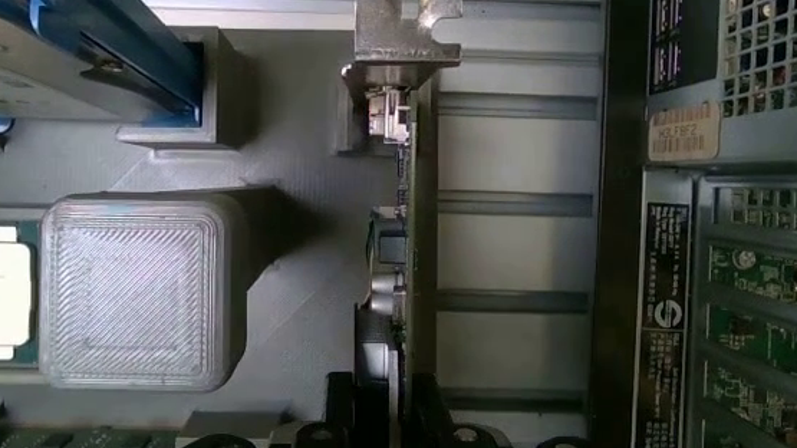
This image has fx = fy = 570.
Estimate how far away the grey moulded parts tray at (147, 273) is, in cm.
7.8
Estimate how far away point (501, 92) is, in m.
0.223
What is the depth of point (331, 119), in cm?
21.8
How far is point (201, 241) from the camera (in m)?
0.077
